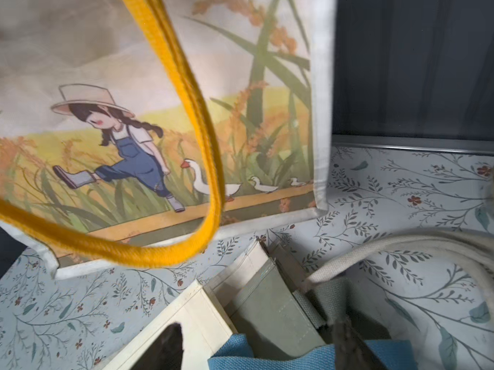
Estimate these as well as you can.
Take the canvas bag at (111,135) as the reference point: in the frame, is the folded bags at (262,312) up or down from it?
down
Using the folded bags at (262,312) as the anchor, say whether the canvas bag at (111,135) is right or left of it in the image.
left
Hey, if I nudge the gripper 30 cm forward, are the fingertips going to end up past the folded bags at (262,312)? Write 1 for yes and 0 for no.
1
